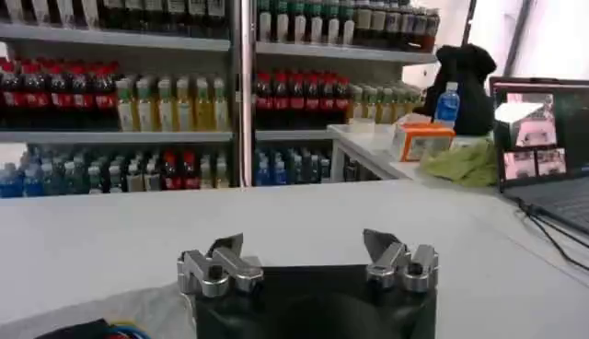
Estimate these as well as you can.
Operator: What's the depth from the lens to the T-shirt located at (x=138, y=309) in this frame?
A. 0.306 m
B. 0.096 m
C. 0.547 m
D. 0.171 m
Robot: A.
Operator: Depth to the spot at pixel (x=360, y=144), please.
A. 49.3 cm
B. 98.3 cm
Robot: B.
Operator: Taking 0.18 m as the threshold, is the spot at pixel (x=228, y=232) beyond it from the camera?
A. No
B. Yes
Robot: B.
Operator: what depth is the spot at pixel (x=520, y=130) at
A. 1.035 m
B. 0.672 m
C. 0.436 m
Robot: B.
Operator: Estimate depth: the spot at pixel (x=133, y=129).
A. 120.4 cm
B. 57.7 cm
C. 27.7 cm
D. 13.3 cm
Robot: A.
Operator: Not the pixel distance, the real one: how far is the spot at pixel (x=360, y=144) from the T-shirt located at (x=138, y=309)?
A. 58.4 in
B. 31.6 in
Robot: B.
